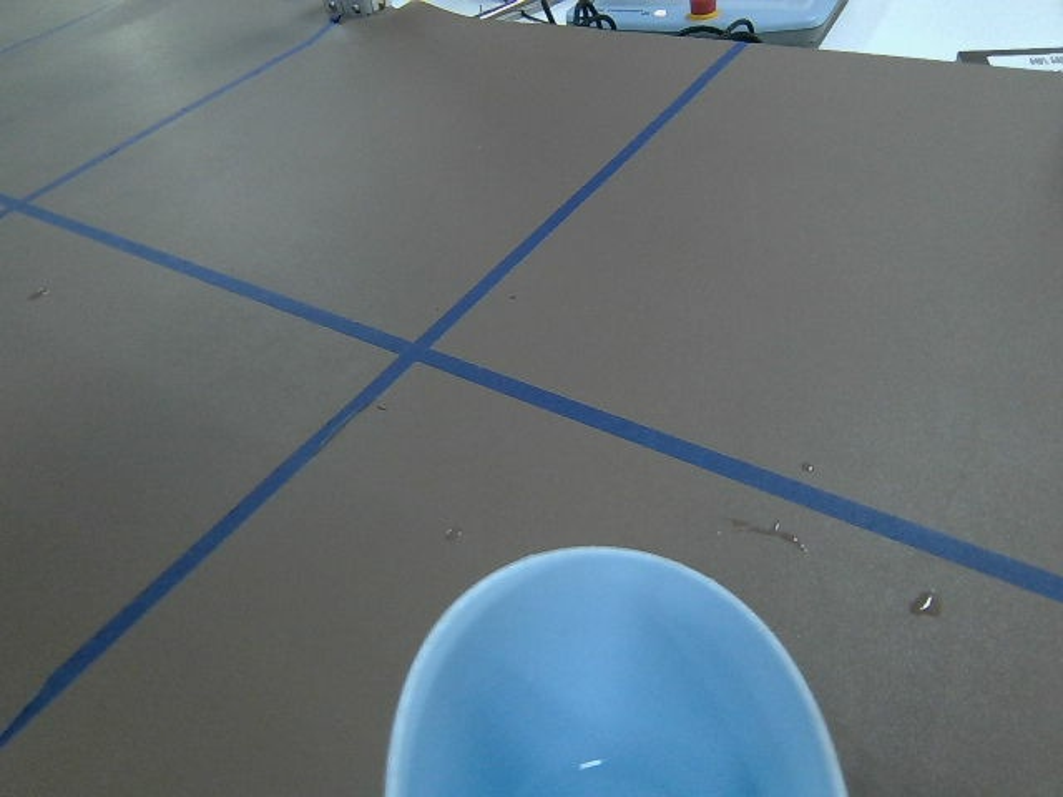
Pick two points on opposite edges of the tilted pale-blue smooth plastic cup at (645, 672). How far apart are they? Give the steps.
True size: about 7.8 cm
Edges: (409, 672), (799, 672)
Size in pixels = 799 - 409 = 390 px
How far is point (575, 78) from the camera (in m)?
0.593
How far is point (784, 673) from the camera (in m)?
0.154
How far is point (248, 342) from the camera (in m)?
0.406
